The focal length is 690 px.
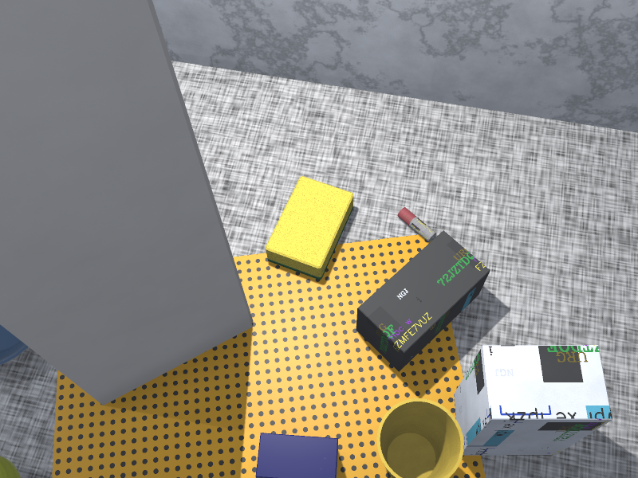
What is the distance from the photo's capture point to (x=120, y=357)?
0.666 meters

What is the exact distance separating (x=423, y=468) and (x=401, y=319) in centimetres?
15.2

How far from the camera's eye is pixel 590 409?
0.562 meters

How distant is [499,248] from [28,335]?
522mm

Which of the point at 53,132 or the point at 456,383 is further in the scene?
the point at 456,383

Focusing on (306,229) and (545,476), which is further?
(306,229)

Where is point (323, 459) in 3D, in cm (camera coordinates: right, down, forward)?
(0.4, 20.8, 65.2)

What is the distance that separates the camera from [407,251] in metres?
0.815

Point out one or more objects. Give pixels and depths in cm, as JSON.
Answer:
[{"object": "battery", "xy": [416, 224], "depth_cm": 81.6}, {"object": "box", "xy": [531, 399], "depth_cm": 56.7}]

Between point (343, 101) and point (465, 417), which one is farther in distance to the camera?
point (343, 101)

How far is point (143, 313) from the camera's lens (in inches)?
24.32

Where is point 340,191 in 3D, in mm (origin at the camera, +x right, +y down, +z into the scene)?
(26, -56, 815)

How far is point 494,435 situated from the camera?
616 millimetres

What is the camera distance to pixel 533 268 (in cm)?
80.2

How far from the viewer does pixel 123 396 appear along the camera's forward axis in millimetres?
745

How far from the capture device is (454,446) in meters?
0.646

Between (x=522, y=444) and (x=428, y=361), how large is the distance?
0.138 metres

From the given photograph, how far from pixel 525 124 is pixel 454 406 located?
38.6cm
